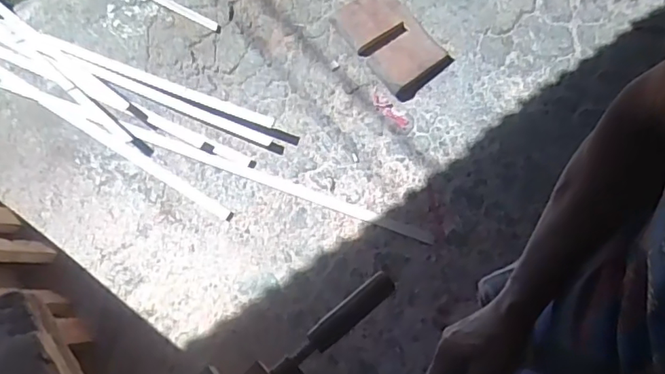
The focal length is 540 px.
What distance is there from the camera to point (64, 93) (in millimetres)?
1512

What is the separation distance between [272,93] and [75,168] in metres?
0.567

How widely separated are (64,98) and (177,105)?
12.59 inches

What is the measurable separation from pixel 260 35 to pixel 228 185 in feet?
1.554

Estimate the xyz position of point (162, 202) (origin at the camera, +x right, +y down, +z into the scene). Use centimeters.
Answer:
(-44.8, 4.2, 142.9)

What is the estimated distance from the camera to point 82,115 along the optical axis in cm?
149.3

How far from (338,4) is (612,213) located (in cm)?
131.6

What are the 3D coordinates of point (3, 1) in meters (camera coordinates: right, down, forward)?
(-1.049, -0.592, 1.733)

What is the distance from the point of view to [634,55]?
1.545 metres

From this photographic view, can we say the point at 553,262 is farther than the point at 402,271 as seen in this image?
No

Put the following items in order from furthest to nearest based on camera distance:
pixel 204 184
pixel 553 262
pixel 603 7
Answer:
pixel 603 7 → pixel 204 184 → pixel 553 262

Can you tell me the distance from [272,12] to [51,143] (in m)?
0.728

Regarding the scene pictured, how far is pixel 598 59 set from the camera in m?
1.535

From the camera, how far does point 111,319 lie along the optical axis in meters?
1.304

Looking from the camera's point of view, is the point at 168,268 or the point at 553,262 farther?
the point at 168,268

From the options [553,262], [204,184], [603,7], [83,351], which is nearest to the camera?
[553,262]

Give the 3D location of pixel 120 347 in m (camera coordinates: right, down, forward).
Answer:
(-0.501, 0.379, 1.295)

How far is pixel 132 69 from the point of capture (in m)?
1.539

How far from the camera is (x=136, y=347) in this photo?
129.9 cm

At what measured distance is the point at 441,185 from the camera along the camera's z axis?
1.437 metres

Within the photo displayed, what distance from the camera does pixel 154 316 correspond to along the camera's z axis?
52.55 inches

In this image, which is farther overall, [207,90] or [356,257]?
[207,90]

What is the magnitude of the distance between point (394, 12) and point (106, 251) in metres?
1.035
